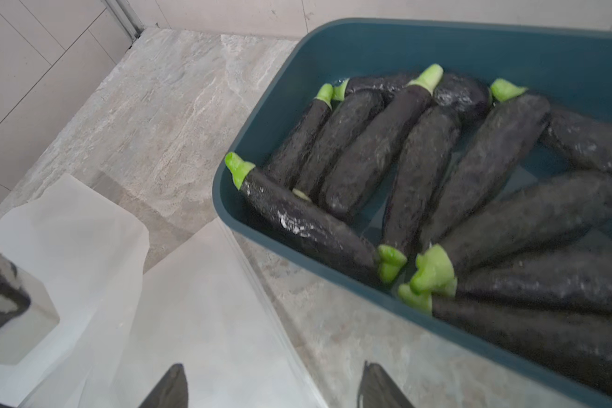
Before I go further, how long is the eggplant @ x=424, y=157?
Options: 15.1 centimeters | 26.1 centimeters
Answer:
15.1 centimeters
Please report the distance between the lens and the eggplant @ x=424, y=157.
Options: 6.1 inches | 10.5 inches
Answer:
10.5 inches
